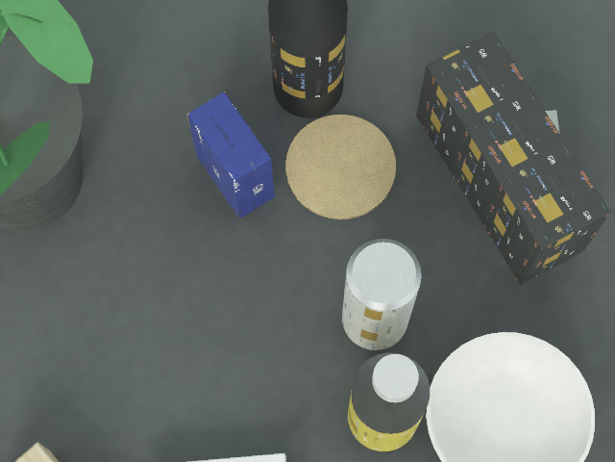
Q1. If I'm looking through this camera, how far away is the bowl @ (509, 403), in meters?
A1. 0.989 m

Q2. Give me the range from the camera to the can @ (380, 293). (Unit: meters)
A2. 0.882 m

Q3. Under 1.2 m from the camera, the box @ (232, 154)?
A3. Yes

Q4. Which is further off, the point at (468, 338) or the point at (4, 163)?
A4. The point at (468, 338)

Q5. From the camera, how far is the point at (253, 31), in meters?
A5. 1.094 m

Q6. Between the box @ (232, 154) and the bowl @ (509, 403), what's the distance, in meters?
A6. 0.292 m

Q7. depth from camera for the point at (117, 249)
(Unit: meters)
A7. 1.033 m

